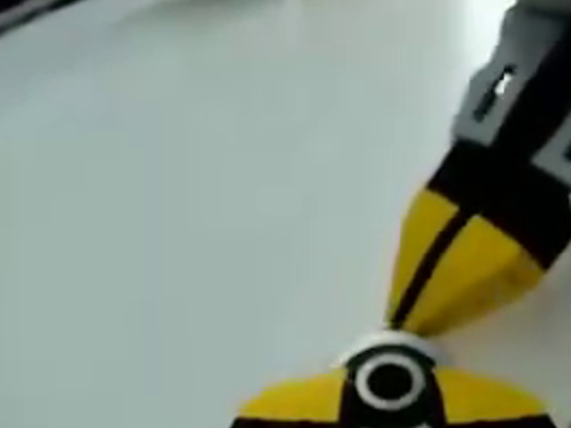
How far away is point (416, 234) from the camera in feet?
0.48

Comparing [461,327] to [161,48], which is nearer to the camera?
[461,327]

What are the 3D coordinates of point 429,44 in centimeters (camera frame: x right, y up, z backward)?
(13.3, 16.0, -39.7)

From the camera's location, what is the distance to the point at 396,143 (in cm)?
25.9

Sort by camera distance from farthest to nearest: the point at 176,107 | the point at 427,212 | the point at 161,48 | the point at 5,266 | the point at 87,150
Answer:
the point at 161,48 > the point at 176,107 > the point at 87,150 > the point at 5,266 > the point at 427,212

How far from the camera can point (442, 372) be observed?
116mm

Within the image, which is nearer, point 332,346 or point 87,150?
point 332,346

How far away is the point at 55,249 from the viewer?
0.22 metres

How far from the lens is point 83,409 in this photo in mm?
148

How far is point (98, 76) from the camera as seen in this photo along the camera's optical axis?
17.67 inches

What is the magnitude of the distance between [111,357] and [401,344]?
0.11m

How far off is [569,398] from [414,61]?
0.31 meters

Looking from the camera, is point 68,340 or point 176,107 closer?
point 68,340

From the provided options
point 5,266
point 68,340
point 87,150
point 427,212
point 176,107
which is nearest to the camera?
point 427,212

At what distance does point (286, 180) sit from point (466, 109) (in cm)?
11.4

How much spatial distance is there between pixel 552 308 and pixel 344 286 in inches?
3.22

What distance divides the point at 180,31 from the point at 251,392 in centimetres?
50.3

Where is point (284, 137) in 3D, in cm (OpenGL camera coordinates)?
(-0.1, 4.7, -28.4)

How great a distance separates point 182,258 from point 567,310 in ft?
0.54

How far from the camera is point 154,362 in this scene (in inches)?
6.44

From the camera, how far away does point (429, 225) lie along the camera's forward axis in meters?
0.14

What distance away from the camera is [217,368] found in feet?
0.52

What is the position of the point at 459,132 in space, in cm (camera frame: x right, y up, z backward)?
(6.0, 2.8, -15.0)
